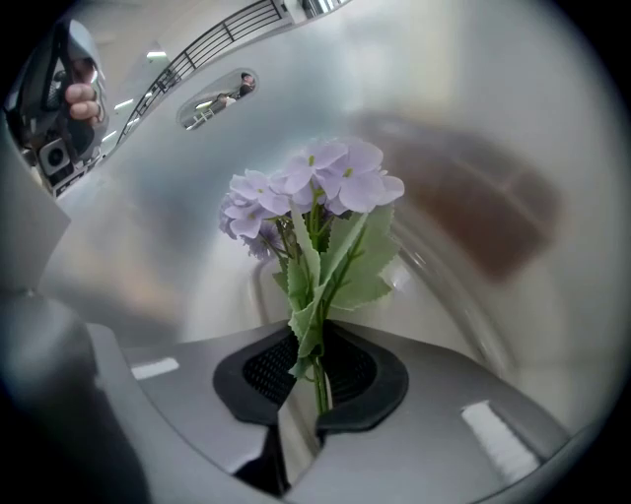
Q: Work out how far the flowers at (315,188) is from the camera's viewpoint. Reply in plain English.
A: I'd estimate 9 centimeters.
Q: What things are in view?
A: I can see pale purple flowers with green leaves, a shiny metallic surface with reflections in it, and parts of a black and grey gripper.
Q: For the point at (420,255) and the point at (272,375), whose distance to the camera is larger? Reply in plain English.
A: The point at (420,255) is the farther one.
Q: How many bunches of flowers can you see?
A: I can see one bunch of flowers.
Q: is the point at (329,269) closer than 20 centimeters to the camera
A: Yes
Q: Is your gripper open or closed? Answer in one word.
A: Closed
